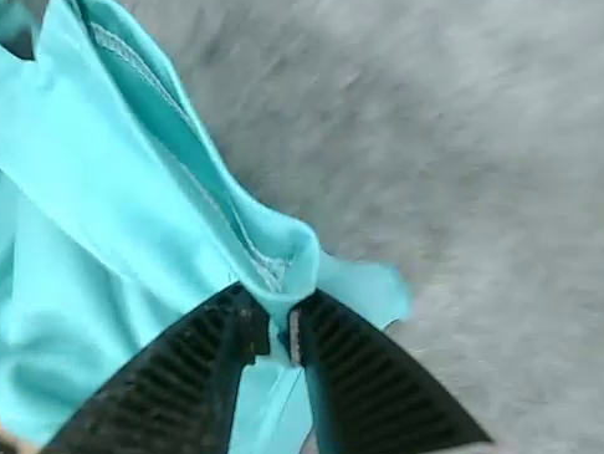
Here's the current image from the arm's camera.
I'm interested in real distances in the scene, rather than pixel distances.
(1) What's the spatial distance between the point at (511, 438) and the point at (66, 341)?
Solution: around 8.3 in
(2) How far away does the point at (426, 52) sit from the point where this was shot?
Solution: around 8.6 in
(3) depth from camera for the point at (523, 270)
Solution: around 9.9 in
